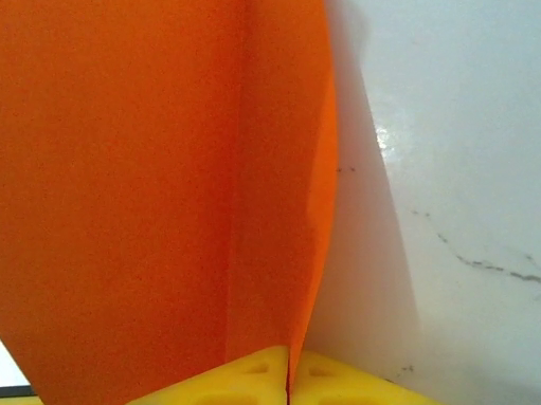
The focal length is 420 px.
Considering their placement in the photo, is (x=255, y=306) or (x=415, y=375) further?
(x=255, y=306)

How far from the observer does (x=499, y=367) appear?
0.067 m

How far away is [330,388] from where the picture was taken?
0.231 ft

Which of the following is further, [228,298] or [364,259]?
[228,298]

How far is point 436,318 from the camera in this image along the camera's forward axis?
0.242 feet

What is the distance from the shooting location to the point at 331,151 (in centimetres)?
8.4

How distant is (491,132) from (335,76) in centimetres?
3.2

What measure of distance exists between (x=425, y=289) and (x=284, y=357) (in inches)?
1.21

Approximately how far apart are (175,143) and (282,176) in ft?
0.080

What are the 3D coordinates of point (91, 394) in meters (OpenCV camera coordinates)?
(-0.041, 0.044, 0.096)

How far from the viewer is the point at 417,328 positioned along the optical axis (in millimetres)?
77

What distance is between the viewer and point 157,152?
90mm

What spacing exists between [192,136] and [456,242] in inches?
2.31

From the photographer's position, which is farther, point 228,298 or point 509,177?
point 228,298

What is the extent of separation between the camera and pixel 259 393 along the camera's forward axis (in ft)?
0.228

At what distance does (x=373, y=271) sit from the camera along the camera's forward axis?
3.23 inches

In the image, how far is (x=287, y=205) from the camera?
3.63 inches

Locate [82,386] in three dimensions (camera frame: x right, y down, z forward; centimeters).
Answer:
(-4.2, 4.2, 9.4)

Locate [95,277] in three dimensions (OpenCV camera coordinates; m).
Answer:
(-0.036, 0.016, 0.088)

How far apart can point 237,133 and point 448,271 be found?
0.056 meters

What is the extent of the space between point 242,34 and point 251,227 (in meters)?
0.045
